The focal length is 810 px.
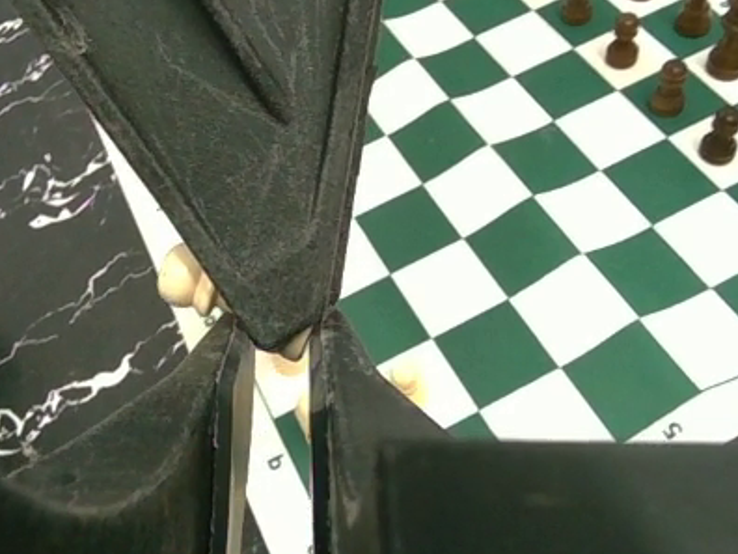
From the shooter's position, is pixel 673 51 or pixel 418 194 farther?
pixel 673 51

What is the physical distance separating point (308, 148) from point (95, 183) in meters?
0.32

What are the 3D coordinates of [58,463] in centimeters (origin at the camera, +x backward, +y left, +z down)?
(-7.5, 2.9, 1.7)

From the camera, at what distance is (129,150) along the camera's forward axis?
119mm

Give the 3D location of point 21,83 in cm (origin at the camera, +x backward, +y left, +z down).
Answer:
(-46.8, 20.9, -11.6)

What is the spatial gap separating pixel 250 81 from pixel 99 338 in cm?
27.1

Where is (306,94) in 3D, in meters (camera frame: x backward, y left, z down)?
(-0.122, 0.010, -0.028)

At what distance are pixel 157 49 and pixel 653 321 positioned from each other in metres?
0.26

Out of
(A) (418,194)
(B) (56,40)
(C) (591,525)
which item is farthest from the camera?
(A) (418,194)

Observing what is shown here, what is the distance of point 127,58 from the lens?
11.8cm

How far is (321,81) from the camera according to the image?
0.12 m

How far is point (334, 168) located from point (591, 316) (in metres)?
0.24

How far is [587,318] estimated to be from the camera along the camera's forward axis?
337mm

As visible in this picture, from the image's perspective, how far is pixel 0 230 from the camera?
0.41 m

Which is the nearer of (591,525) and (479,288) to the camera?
(591,525)

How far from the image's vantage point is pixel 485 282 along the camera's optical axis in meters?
0.35

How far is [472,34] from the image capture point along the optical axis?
436 millimetres

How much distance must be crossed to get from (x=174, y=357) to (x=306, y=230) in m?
0.24

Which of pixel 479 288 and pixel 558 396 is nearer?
pixel 558 396

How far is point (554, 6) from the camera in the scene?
1.447ft

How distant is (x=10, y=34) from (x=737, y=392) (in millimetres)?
455

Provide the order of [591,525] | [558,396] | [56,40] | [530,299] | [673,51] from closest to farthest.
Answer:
[591,525] → [56,40] → [558,396] → [530,299] → [673,51]

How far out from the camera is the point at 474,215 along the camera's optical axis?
0.37 meters
